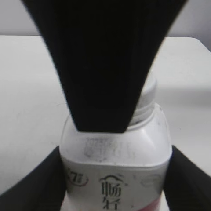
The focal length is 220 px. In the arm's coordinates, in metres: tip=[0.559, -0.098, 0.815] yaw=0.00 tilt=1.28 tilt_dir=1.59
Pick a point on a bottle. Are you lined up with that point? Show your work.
Bottle: pixel (115, 163)
Spot straight below the gripper: (115, 162)
Offset right in the picture ≈ 0.001 m
Offset up in the picture ≈ -0.015 m
Picture right, in the arm's axes = (cos(yaw), sin(yaw)) = (cos(0.00), sin(0.00)) = (1.000, 0.000)
Picture up, in the arm's axes = (-sin(yaw), cos(yaw)) = (0.000, 1.000)
Move = offset right · picture right + offset up · picture up = 0.001 · (1.000, 0.000) + (-0.015) · (0.000, 1.000) = (0.001, -0.015) m
Goal = tip + move = (0.559, -0.098) + (0.001, -0.015) = (0.560, -0.113) m
Length of the move = √(0.001² + (-0.015)²) = 0.015 m
Lined up (within 0.02 m)? 0.015 < 0.02, so yes
